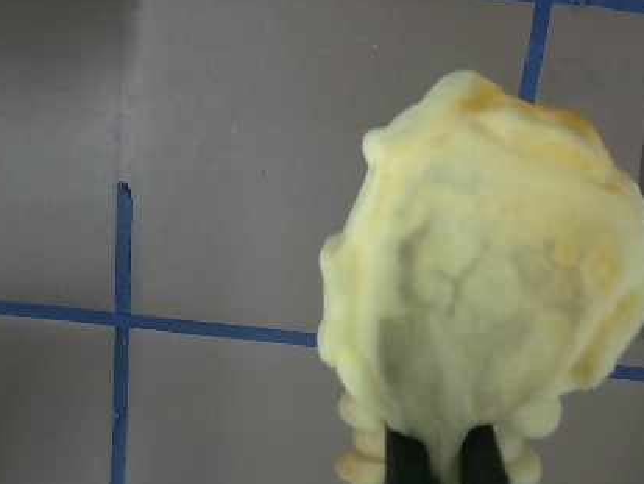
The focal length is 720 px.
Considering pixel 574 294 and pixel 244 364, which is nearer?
pixel 574 294

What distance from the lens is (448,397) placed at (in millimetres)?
142

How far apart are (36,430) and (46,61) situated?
0.853ft

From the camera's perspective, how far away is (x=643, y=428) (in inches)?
19.44

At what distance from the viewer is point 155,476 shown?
0.54 meters

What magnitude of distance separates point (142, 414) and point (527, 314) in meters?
0.43

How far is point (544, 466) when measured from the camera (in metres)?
0.51

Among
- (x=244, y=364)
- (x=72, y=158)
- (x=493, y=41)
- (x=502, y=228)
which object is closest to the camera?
(x=502, y=228)

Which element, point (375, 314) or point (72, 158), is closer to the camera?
point (375, 314)

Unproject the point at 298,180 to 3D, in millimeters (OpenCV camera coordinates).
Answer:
(-15, -39, 462)

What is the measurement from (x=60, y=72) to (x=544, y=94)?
29.9 cm

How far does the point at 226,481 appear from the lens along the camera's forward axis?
540mm

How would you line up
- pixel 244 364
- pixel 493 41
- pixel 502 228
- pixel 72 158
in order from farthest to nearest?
pixel 244 364 > pixel 72 158 > pixel 493 41 > pixel 502 228

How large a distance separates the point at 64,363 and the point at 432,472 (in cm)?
43.0

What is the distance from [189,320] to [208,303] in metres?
0.02

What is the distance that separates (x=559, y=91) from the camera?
0.43 meters

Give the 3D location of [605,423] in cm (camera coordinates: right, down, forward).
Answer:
(19.7, 12.7, 49.6)

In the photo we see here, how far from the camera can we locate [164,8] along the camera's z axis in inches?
17.11

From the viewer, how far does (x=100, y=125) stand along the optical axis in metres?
0.46

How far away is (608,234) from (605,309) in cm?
1.6

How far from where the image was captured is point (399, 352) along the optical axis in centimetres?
14.5

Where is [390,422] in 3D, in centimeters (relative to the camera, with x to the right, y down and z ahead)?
(1.4, 3.6, 14.5)

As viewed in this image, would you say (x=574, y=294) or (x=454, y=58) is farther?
(x=454, y=58)
